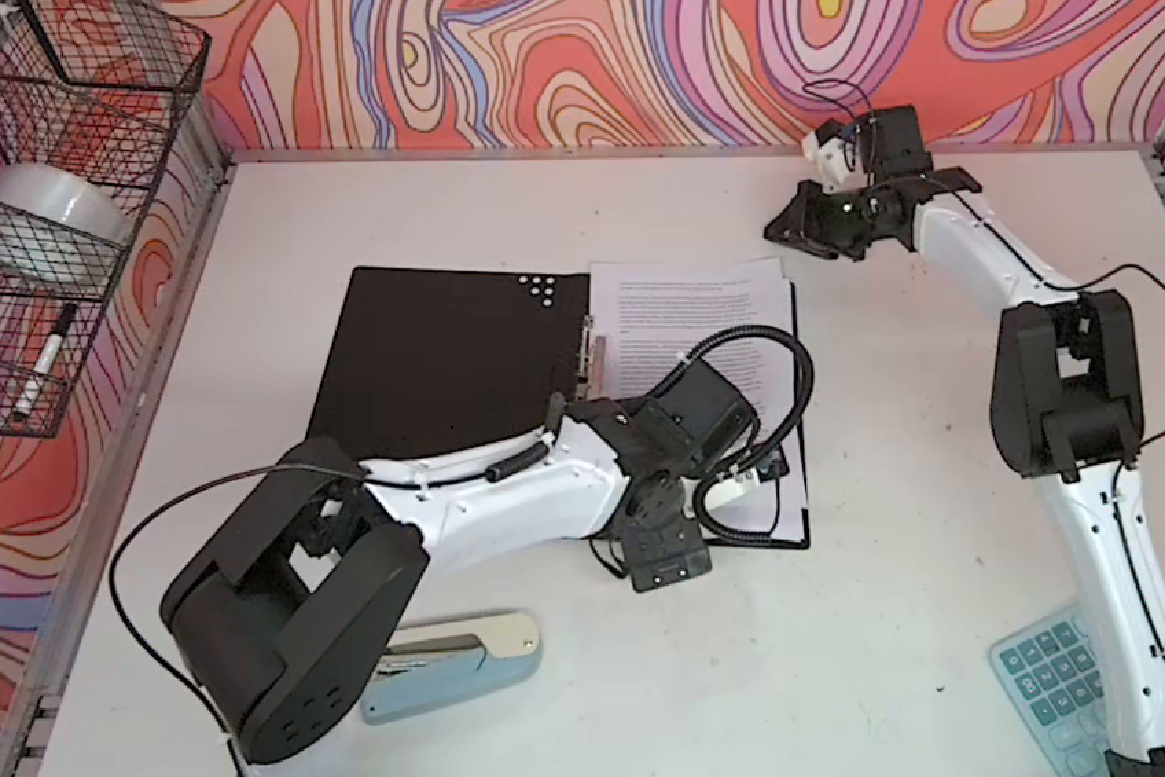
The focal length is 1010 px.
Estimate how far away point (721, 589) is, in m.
0.891
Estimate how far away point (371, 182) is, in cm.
125.3
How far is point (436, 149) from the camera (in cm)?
126.2
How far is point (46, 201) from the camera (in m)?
0.751
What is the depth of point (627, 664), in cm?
84.6
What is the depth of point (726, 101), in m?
1.238
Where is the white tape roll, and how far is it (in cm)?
(57, 191), 75.4 cm
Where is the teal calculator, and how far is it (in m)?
(1048, 667), 0.834 m
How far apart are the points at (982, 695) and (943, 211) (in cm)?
40.5
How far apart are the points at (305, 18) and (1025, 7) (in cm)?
81.4
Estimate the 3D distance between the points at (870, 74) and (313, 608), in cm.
92.9
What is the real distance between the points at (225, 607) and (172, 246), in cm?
81.5
